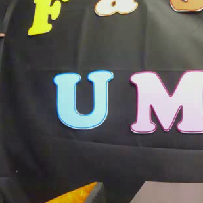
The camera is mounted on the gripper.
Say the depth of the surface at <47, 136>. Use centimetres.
It's about 112.8 cm away.
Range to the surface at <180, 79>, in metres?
It's roughly 0.891 m from the lens.
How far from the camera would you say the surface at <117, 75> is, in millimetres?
It's 1003 mm away.
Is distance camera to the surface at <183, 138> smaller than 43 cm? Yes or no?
No
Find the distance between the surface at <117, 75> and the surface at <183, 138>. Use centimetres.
I'd say 44.5 cm.
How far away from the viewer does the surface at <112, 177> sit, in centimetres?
97.6 cm.
